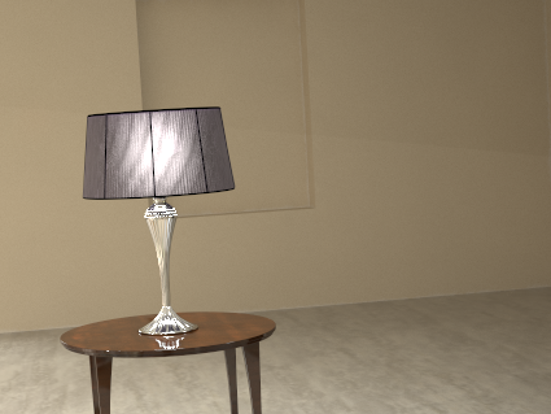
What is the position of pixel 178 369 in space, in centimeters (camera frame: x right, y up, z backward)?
(-46, -77, -545)

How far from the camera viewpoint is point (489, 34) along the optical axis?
731cm

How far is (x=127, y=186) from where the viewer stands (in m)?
3.33

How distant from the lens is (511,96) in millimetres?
7362

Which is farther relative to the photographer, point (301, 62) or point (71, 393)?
point (301, 62)

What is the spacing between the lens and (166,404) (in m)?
4.74

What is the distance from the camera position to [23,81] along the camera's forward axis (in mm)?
6684

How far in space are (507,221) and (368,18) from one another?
5.09 ft

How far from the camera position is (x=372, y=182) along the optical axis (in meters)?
7.19

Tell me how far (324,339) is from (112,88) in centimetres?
201

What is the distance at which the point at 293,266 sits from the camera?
7.11 m

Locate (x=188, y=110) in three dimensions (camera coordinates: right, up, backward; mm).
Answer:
(-255, 281, -3362)

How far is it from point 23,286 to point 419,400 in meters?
2.97

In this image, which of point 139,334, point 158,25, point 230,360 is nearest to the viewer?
point 139,334

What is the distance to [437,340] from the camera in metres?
5.86

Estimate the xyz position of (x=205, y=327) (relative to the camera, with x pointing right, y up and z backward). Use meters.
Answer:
(-0.22, -0.38, -3.58)

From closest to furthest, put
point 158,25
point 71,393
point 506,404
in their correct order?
point 506,404 < point 71,393 < point 158,25

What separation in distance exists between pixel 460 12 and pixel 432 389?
10.4ft

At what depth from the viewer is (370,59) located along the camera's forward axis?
715 cm

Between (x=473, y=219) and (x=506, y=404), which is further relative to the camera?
(x=473, y=219)

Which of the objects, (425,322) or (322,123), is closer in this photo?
(425,322)

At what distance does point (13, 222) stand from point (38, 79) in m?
0.86

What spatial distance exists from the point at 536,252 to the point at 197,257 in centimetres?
218
